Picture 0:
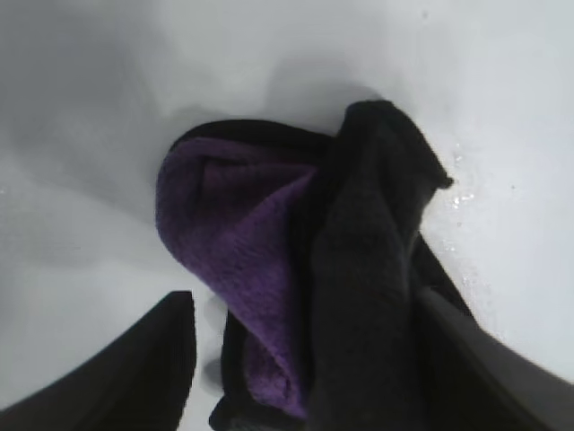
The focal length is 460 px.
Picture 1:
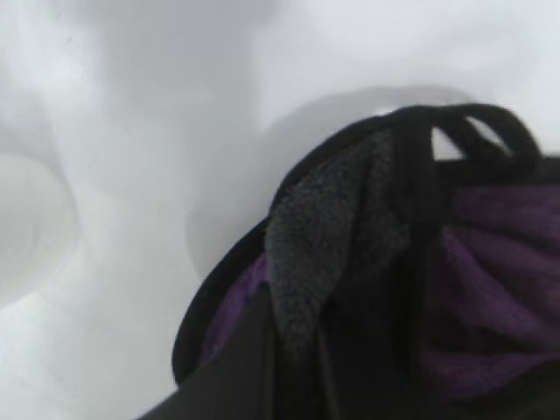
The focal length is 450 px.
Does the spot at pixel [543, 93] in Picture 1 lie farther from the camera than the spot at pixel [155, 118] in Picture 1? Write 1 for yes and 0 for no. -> 0
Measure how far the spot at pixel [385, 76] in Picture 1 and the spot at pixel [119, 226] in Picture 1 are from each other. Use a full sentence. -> Measured point to point, the spot at pixel [385, 76] in Picture 1 and the spot at pixel [119, 226] in Picture 1 are 10.3 cm apart.
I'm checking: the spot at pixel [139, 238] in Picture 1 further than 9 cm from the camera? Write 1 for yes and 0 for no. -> 1
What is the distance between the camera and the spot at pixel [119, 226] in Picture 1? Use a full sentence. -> Relative to the camera, the spot at pixel [119, 226] in Picture 1 sits at a depth of 16.0 cm.
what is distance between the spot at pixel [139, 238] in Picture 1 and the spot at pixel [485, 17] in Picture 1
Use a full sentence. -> Going straight from the spot at pixel [139, 238] in Picture 1 to the spot at pixel [485, 17] in Picture 1 covers 13.0 cm.
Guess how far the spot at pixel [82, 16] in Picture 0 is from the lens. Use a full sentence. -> Seen from the camera, the spot at pixel [82, 16] in Picture 0 lies at a depth of 13.7 cm.
